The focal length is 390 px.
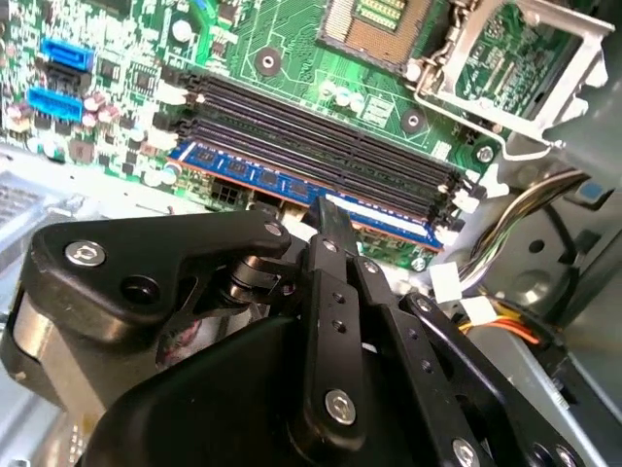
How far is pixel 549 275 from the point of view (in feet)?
0.822

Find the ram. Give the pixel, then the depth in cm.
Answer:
(256, 177), 17.5 cm

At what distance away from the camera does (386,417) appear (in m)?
0.075

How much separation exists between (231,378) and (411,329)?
0.159 ft

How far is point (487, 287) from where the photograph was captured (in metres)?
0.253

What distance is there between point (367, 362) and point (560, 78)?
0.153 m

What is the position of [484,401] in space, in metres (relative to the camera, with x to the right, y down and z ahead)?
(0.042, 0.041, 0.092)

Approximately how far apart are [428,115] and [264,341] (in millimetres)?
151

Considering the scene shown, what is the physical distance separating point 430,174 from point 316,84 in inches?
2.90

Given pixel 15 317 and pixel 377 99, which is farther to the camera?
pixel 377 99

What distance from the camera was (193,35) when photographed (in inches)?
6.60

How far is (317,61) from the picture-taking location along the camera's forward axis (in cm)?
17.5

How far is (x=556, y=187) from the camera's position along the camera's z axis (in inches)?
7.78

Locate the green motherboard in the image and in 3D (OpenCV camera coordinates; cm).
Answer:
(291, 58), at (-0.9, -7.9, 17.4)

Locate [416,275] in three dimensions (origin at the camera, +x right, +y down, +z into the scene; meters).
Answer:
(0.066, 0.027, 0.240)

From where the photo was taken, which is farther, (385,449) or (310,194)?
(310,194)

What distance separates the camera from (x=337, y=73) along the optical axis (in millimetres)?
178

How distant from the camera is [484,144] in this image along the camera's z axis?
7.72 inches

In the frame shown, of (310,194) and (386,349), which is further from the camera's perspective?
(310,194)
